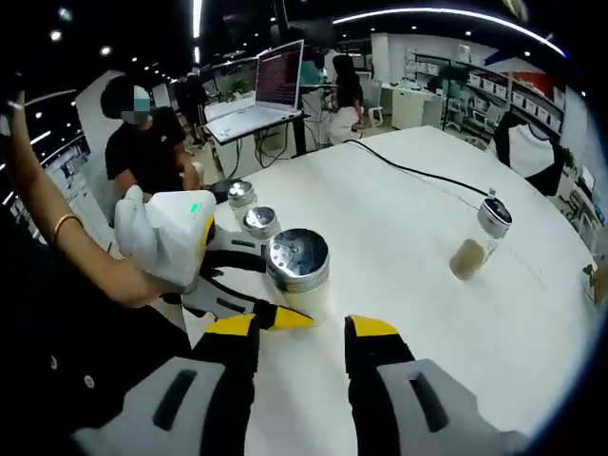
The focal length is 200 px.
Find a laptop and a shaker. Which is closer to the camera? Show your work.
Laptop: pixel (279, 64), depth ≈ 50.3 cm
Shaker: pixel (296, 254), depth ≈ 15.7 cm
Compare the depths: 15.7 < 50.3
Answer: shaker
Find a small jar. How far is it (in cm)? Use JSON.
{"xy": [463, 265], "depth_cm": 22.5}
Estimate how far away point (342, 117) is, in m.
1.753
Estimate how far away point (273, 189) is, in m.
0.454
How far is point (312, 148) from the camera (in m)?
1.975
